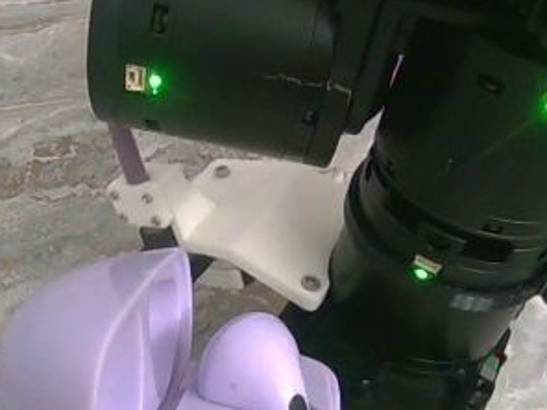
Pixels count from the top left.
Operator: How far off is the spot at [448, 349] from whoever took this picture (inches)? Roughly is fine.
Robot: 8 inches, roughly.
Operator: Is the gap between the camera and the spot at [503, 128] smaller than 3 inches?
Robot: Nope.
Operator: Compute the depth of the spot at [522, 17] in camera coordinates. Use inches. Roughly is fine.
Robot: It's roughly 5 inches from the lens.
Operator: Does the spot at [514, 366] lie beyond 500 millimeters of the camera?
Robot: Nope.
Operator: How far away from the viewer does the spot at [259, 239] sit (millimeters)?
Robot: 214 millimeters from the camera.
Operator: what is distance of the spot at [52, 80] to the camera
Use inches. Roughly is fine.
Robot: Somewhere near 17 inches.
